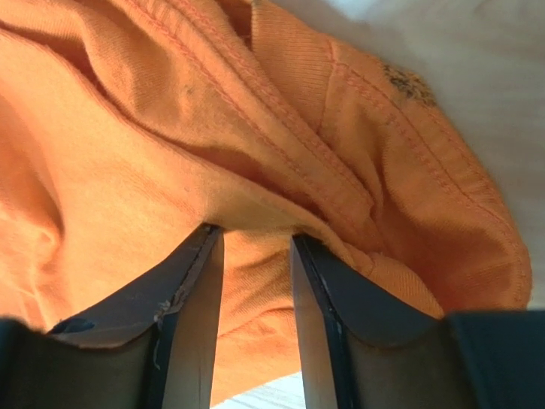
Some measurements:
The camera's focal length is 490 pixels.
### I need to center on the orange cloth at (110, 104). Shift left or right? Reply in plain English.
The answer is left.

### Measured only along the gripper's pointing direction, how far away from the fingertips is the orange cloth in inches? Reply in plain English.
1.0 inches more.

